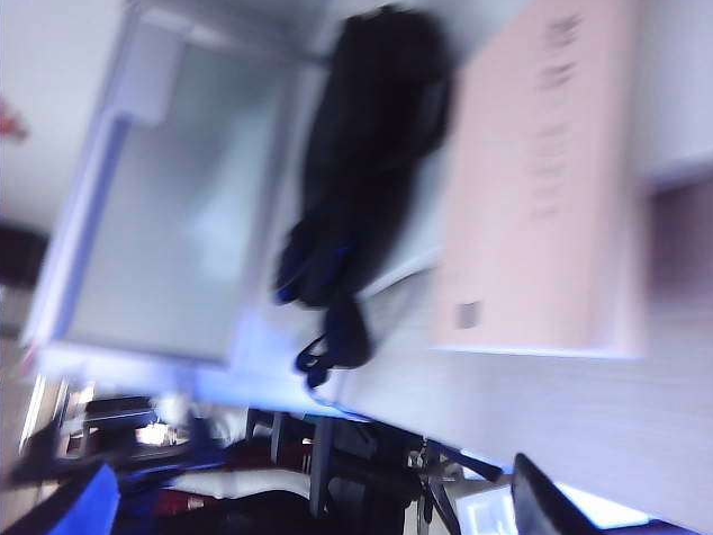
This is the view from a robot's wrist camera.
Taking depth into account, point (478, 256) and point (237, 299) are 0.627 metres apart.
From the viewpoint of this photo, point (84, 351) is 0.774 metres away.
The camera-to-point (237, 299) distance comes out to 0.875 metres.
